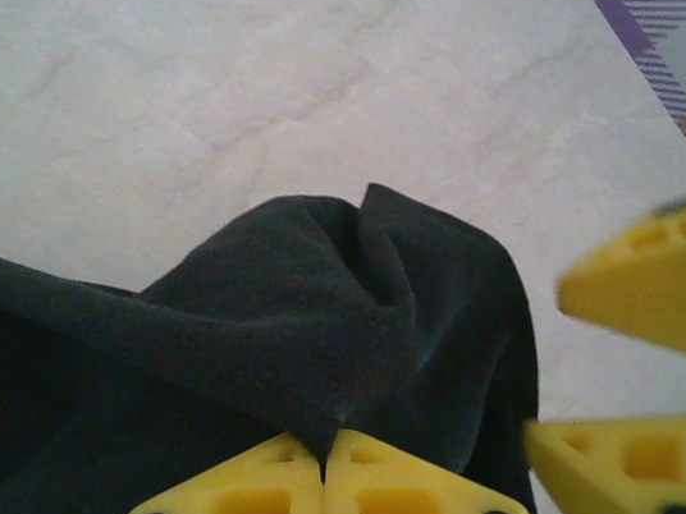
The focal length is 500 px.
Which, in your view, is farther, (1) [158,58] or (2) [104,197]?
(1) [158,58]

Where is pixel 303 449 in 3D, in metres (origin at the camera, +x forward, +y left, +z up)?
(0.080, 0.006, -0.031)

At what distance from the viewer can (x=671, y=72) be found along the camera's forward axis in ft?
1.91

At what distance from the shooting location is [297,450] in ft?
0.26

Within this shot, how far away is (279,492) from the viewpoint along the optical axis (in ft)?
0.22

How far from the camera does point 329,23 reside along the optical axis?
403 millimetres

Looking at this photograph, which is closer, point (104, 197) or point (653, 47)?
point (104, 197)

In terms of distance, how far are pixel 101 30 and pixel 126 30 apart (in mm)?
15

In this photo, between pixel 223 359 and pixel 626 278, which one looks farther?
pixel 626 278

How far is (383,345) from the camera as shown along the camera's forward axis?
0.345ft

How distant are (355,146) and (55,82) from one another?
200mm

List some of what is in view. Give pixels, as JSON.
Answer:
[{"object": "black fabric", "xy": [289, 304]}]

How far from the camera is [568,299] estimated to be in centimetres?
16.2

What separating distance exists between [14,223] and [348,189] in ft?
0.68

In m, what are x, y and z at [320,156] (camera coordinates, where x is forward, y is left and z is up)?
(0.357, 0.016, 0.071)

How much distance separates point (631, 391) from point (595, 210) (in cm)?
15.3

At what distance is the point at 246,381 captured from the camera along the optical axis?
0.305ft

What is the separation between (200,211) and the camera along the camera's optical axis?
0.31m
